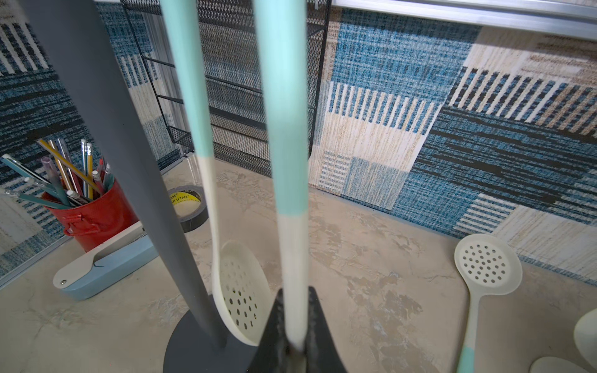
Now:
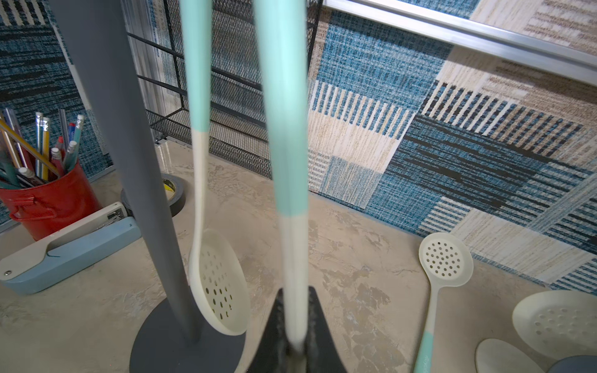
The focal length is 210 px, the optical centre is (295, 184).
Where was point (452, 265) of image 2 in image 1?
[495, 271]
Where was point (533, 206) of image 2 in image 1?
[595, 200]
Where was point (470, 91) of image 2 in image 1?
[506, 75]
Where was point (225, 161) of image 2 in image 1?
[247, 169]
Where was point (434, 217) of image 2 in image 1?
[471, 216]
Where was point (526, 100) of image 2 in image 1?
[580, 77]
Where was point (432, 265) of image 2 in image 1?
[471, 270]
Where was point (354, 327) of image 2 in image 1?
[382, 338]
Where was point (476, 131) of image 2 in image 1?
[517, 119]
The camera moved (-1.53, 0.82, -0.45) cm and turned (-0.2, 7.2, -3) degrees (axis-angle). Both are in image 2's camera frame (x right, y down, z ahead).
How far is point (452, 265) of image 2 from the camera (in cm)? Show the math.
Match in image 1: (495, 271)
Lens distortion: small, but non-square pixels can throw off triangulation
Depth: about 45.3 cm
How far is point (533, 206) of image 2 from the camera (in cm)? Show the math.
Match in image 1: (595, 200)
Lens distortion: small
Corrected for the turn = (595, 200) rotated by (0.2, -7.2, 3) degrees = (526, 210)
Disparity in x = 526 - 533 = -7 px, too small to triangulate
Depth: about 44.0 cm
